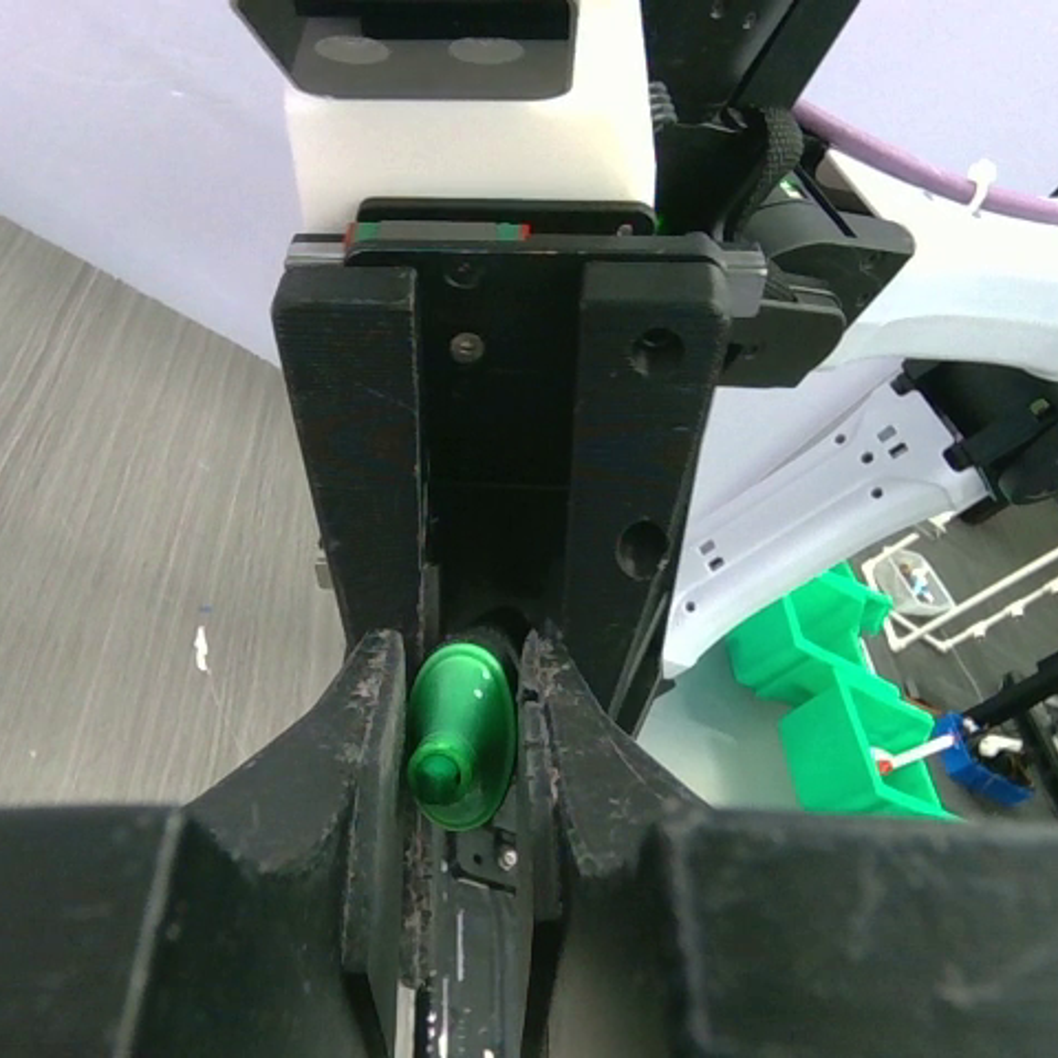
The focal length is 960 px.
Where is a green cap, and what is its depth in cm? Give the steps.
Pixel: (459, 726)
Endpoints: (458, 830), (466, 642)
Span in the image = sqrt((466 - 458)**2 + (830 - 642)**2) = 188 px
Physical span ~ 2.6 cm
Distance from the camera = focal length * physical span / span in the image = 960 * 2.6 / 188 = 13.3 cm
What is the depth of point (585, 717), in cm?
10.2
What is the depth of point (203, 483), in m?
0.62
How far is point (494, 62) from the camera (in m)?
0.14
